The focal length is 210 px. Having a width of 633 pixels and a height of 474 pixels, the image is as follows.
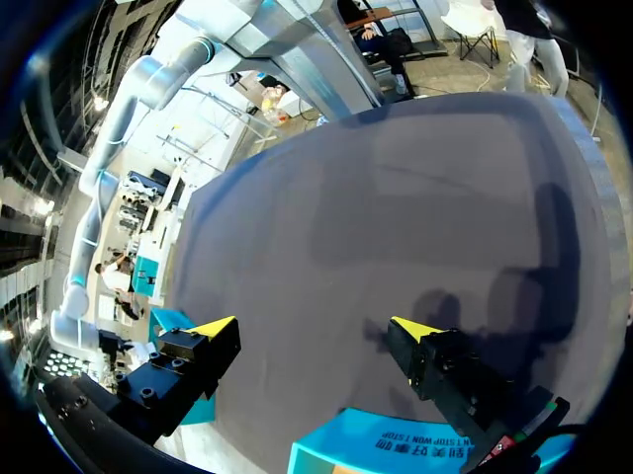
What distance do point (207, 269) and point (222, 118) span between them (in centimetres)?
338.6

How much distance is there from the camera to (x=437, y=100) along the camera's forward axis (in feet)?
1.111

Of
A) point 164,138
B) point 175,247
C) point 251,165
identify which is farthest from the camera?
point 164,138

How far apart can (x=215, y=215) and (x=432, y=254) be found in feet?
2.407

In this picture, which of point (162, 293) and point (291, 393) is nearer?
point (291, 393)

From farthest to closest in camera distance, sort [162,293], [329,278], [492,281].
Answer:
1. [162,293]
2. [329,278]
3. [492,281]

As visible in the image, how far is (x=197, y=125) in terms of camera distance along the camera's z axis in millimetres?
2938

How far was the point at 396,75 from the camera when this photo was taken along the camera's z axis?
46.06 inches

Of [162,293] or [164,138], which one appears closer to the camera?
[162,293]

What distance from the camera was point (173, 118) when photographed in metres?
2.527

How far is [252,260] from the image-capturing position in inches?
20.09

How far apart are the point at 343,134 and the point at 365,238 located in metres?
0.284

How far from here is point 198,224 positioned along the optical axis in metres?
0.827

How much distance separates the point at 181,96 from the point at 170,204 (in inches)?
85.05

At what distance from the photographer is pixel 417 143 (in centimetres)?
34.5

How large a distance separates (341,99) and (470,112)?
55.7 cm

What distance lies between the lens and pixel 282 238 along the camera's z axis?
1.548 ft

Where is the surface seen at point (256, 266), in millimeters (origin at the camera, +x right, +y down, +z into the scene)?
(-142, 60, 495)

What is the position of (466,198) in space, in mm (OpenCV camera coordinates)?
(242, -68, 266)

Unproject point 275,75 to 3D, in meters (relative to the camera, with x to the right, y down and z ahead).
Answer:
(-0.165, -0.700, 0.663)

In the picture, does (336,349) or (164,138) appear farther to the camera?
(164,138)

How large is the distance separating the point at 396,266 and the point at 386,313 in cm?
7.5

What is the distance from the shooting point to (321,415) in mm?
280
